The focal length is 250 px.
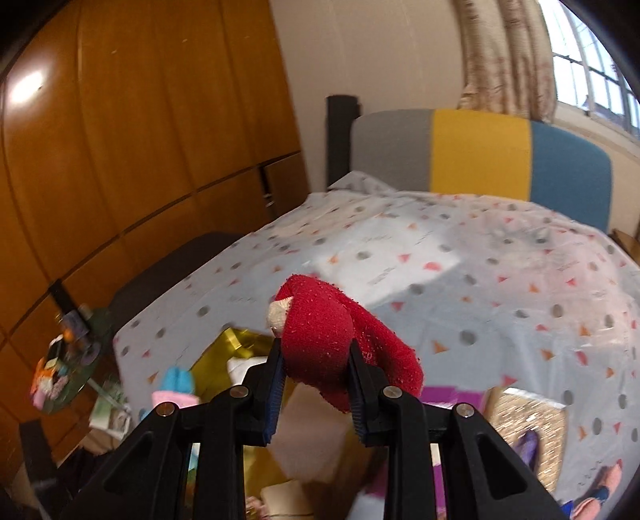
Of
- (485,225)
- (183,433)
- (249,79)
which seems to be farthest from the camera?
(249,79)

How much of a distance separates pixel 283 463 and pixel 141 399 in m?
0.32

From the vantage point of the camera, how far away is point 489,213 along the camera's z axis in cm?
62.2

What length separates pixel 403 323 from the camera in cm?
39.4

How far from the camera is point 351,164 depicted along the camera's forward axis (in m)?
1.02

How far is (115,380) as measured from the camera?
27.88 inches

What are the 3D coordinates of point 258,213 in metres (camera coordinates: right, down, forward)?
(-0.313, -0.369, 1.308)

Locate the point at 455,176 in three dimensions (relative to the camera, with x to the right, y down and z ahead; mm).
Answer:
(511, -373, 725)

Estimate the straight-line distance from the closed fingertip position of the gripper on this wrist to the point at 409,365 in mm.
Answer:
51

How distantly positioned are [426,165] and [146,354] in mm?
1055

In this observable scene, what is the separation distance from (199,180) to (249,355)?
0.94 metres

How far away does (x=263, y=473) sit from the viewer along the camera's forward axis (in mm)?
230

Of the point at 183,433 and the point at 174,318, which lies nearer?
the point at 183,433

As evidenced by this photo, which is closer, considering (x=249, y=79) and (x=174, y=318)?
(x=174, y=318)

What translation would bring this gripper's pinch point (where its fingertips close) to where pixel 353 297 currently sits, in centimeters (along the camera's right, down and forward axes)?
(7.0, -0.2, 32.2)

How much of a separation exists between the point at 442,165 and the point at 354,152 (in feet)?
1.33

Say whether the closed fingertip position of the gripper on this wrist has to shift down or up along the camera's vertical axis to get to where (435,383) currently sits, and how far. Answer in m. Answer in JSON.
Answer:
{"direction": "down", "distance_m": 0.110}

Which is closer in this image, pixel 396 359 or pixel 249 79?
pixel 396 359

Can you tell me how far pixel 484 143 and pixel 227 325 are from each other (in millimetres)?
962

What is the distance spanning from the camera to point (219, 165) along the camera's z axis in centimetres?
104.4

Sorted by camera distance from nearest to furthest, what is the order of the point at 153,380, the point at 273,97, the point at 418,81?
the point at 153,380, the point at 418,81, the point at 273,97

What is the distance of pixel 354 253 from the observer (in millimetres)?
550

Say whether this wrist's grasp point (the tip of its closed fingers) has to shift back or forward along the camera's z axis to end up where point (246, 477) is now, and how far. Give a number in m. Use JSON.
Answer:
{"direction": "forward", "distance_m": 0.095}

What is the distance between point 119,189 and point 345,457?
3.606 ft

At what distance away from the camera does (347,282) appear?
0.48 metres

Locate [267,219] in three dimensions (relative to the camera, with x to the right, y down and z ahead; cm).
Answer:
(-27.4, -34.6, 137.2)

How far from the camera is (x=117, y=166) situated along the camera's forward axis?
0.66 m
